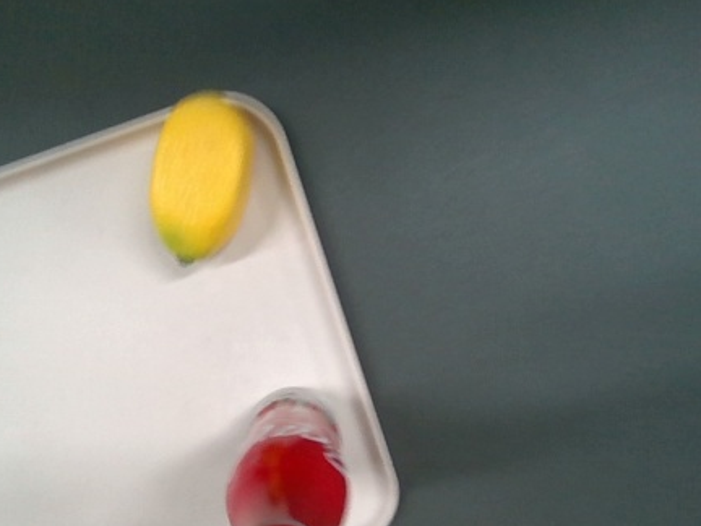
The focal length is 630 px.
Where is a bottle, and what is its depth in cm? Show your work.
Position in the image: (286, 489)
Edge pixels: (228, 494), (339, 523)
Size in pixels = sqrt((339 - 228)^2 + (523 - 494)^2) = 115 px
Actual size: about 4.9 cm
Depth = focal length * actual size / size in pixels = 630 * 4.9 / 115 = 26.8 cm
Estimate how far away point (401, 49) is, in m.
0.349
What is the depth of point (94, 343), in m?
0.366
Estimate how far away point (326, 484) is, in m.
0.264
